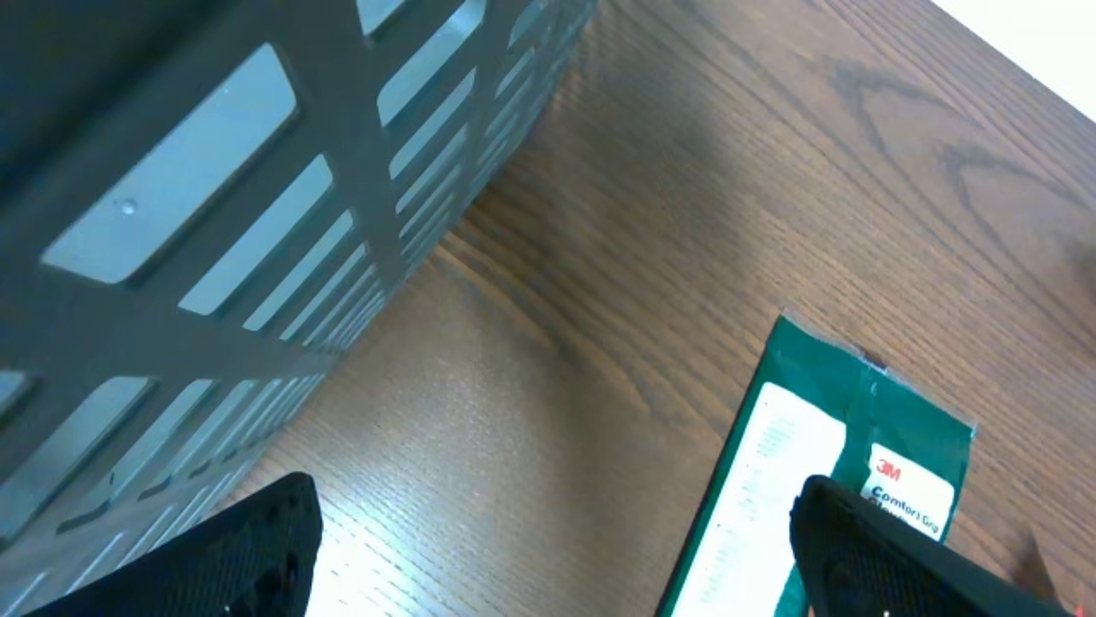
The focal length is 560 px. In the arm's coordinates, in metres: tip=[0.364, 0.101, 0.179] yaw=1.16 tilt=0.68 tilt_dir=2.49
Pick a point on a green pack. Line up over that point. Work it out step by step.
Green pack: at (831, 420)
Going straight down, the gripper lands at: (474, 451)
Offset right in the image ≈ 0.192 m
Offset up in the image ≈ 0.017 m
Image right, in the arm's axes = (cos(yaw), sin(yaw)) = (cos(1.16), sin(1.16)) = (0.399, 0.917)
Image up, in the arm's axes = (-sin(yaw), cos(yaw)) = (-0.917, 0.399)
Move = offset right × image right + offset up × image up = 0.192 × (0.399, 0.917) + 0.017 × (-0.917, 0.399) = (0.061, 0.183) m
Target = tip + move = (0.364, 0.101) + (0.061, 0.183) = (0.425, 0.284) m
Distance to move = √(0.061² + 0.183²) = 0.193 m
Lined up already (within 0.02 m)? 0.193 ≥ 0.02, so no
